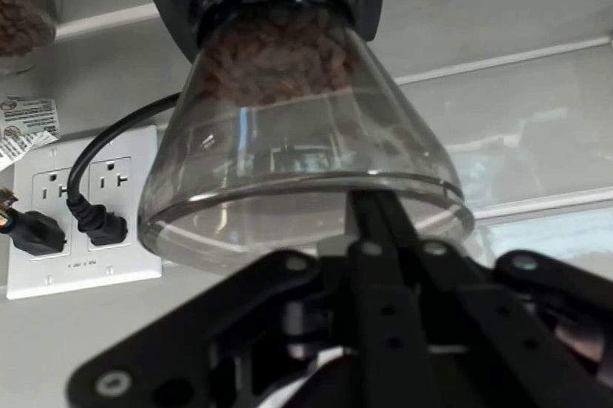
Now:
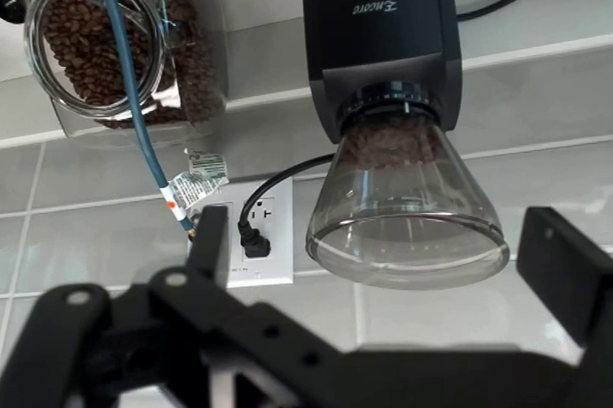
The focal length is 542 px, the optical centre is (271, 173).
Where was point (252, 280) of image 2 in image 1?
[103, 278]
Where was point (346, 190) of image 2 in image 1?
[204, 140]
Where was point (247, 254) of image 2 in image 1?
[93, 242]
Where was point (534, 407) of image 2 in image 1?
on the gripper
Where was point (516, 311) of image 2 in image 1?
hidden
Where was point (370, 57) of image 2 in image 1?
out of view
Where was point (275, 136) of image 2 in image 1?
[130, 71]
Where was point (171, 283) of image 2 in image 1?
on the gripper
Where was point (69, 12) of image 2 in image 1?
out of view
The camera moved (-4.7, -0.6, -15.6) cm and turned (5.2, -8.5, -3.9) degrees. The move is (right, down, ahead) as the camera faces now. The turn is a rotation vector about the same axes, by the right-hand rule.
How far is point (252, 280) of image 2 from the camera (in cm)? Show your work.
Match in image 1: (103, 278)
Lens distortion: small
With the camera's turn undone = (103, 278) rotated by (-5.2, 8.5, 3.9) degrees = (177, 317)
Disparity in x = 177 − 252 = -75 px
Pixels from centre = 177 − 271 = -94 px
Depth = (focal length × move right − pixels from centre × move ahead) / disparity = (542 × (-4.7) − (-94) × (-15.6)) / (-75) = (-2547.4 − 1466.4) / (-75) = -4013.8 / (-75) = 53.5 cm
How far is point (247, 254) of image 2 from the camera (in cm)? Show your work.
Match in image 1: (93, 242)
Lens distortion: small
With the camera's turn undone = (93, 242) rotated by (-5.2, 8.5, 3.9) degrees = (171, 280)
Disparity in x = 171 − 247 = -76 px
Pixels from centre = 171 − 271 = -100 px
Depth = (focal length × move right − pixels from centre × move ahead) / disparity = (542 × (-4.7) − (-100) × (-15.6)) / (-76) = (-2547.4 − 1560) / (-76) = -4107.4 / (-76) = 54.0 cm
